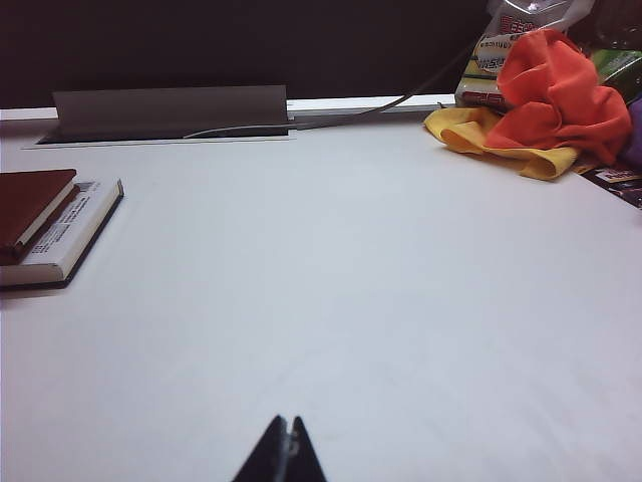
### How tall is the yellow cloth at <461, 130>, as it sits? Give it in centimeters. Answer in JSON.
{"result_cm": 3.0}

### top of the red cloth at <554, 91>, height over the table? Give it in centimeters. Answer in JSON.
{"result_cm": 13.1}

